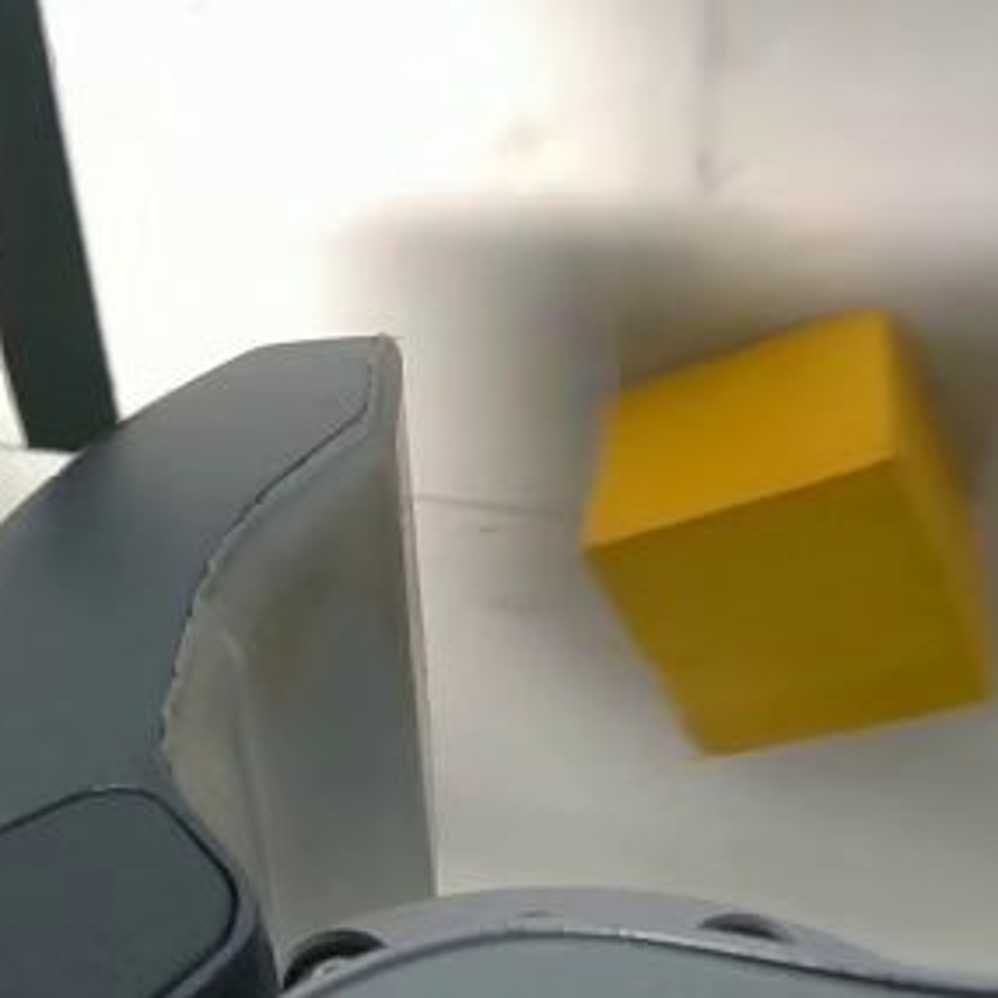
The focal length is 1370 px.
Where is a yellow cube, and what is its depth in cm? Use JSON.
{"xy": [782, 548], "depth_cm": 16.9}
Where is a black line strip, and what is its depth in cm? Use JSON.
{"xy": [1, 99], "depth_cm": 20.1}
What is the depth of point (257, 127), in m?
0.194
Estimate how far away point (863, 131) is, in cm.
17.4
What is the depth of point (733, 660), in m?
0.182
